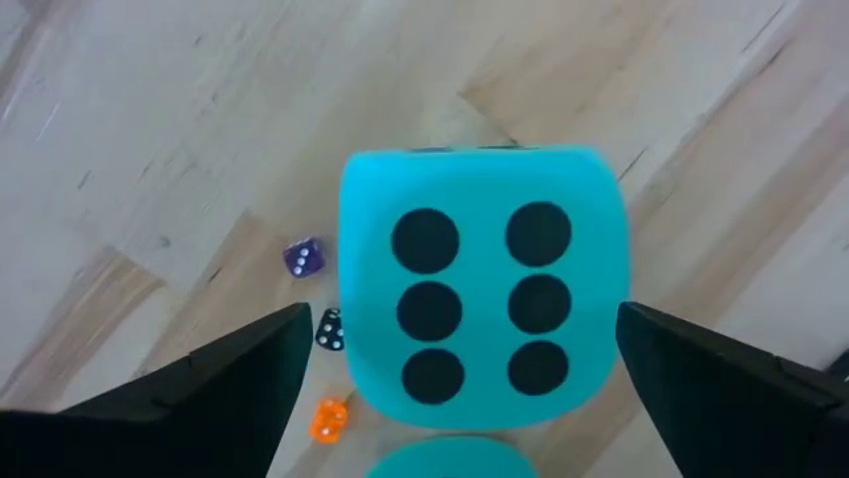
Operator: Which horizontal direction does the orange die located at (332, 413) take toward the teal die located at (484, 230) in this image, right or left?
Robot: right
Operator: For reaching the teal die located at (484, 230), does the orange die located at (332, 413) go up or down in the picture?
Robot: up
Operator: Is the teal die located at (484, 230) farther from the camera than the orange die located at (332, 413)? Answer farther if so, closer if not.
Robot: closer
